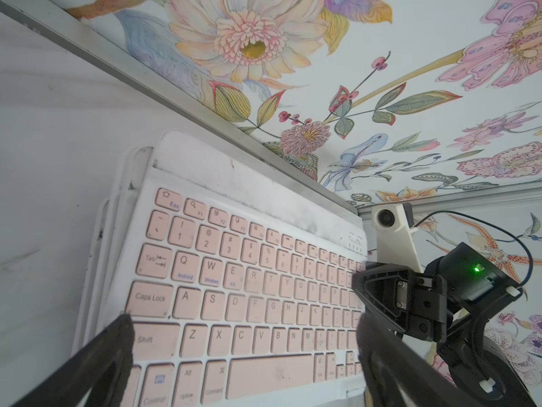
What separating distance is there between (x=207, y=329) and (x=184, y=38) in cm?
21.6

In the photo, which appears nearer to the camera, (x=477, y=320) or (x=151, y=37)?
(x=151, y=37)

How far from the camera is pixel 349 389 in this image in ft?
0.692

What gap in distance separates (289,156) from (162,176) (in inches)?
12.53

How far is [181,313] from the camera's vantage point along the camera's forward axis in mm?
110

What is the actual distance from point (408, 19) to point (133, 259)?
27.8 centimetres

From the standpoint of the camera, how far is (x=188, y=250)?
11.8cm

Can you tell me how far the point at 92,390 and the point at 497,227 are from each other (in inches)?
31.60

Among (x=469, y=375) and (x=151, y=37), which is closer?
(x=151, y=37)

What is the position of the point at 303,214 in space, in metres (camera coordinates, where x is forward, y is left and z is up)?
(0.195, -0.026, -0.008)

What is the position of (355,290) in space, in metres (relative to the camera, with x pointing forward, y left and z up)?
(0.243, -0.084, -0.082)

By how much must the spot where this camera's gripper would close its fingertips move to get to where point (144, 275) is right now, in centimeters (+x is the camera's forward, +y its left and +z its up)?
(0.5, 4.9, 1.7)

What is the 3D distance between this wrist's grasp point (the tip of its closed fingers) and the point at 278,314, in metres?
0.069

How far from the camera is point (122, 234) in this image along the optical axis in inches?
3.95

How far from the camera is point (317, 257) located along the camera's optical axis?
203 millimetres

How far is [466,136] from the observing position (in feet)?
1.332

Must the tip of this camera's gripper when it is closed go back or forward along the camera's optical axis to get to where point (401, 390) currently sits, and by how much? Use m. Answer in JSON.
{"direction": "back", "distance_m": 0.017}

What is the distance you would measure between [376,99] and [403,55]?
2.52 inches

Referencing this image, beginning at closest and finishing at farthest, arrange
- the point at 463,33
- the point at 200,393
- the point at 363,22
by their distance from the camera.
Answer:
the point at 200,393, the point at 363,22, the point at 463,33

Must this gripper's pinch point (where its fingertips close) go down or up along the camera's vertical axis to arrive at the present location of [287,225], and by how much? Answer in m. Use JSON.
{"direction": "up", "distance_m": 0.033}

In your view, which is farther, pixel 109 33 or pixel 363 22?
pixel 363 22

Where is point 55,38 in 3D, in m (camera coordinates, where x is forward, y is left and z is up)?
(0.143, 0.153, 0.110)

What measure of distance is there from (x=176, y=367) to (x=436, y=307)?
0.261 metres

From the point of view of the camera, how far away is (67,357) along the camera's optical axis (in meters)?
0.117

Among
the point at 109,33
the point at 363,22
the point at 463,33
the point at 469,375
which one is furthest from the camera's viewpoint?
the point at 469,375

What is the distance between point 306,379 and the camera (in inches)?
6.76

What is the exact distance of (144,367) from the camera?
95 mm
